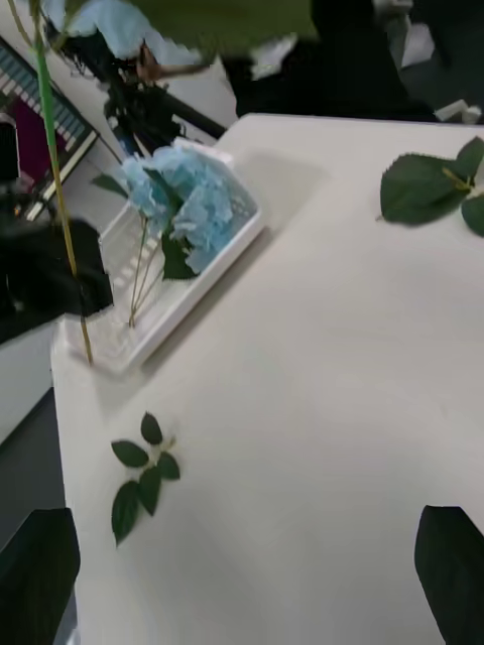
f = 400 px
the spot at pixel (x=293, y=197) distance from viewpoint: 23.7in
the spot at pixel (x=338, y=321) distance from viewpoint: 16.7in
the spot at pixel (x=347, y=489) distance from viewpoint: 12.9in
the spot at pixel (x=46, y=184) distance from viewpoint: 74.5in
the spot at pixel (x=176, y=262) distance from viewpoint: 23.0in
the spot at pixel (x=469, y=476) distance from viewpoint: 10.9in
